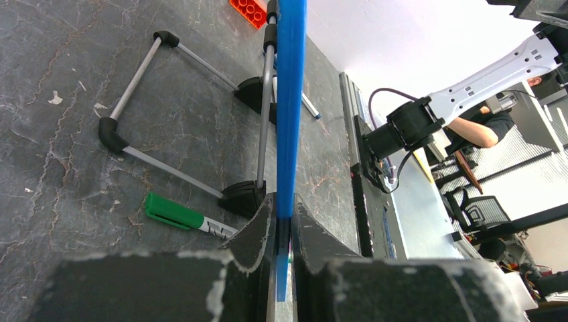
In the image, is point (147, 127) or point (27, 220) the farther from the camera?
point (147, 127)

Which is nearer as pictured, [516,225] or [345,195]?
[345,195]

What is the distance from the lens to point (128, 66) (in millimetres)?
238

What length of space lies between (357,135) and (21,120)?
1.787 ft

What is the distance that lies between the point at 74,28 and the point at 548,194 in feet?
15.557

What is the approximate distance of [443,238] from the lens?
0.785 m

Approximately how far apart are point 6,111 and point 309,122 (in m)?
0.367

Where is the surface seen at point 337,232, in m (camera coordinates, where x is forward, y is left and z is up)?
(0.370, -0.062, -0.089)

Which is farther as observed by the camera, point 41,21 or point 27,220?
point 41,21

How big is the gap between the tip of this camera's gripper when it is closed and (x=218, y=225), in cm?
9.1

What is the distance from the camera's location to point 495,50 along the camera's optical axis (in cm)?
77.1

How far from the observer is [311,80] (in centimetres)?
57.6

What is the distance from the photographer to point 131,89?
22.5cm

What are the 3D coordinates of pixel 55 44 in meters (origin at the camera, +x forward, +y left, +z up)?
(0.197, 0.160, 0.081)

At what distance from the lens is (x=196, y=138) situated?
25.8cm

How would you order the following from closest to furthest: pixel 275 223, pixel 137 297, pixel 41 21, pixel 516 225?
pixel 137 297, pixel 275 223, pixel 41 21, pixel 516 225

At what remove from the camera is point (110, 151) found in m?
0.192

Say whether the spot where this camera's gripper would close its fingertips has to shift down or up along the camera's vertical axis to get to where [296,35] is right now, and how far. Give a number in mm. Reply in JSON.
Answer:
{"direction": "up", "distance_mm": 44}

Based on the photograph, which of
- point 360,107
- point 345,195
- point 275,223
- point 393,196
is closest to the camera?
point 275,223

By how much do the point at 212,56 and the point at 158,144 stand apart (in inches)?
6.44

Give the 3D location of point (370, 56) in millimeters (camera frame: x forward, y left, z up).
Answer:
(797, -226, 291)

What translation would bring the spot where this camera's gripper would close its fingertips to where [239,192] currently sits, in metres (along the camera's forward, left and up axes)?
(0.086, 0.038, -0.006)

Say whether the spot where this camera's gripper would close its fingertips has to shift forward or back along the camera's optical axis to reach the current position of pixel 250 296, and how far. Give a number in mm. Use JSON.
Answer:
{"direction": "back", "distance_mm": 103}

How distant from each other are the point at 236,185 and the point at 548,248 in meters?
4.042

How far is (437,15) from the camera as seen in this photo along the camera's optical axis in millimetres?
711

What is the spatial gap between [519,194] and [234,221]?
457.4 centimetres

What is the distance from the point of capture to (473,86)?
49.8 cm
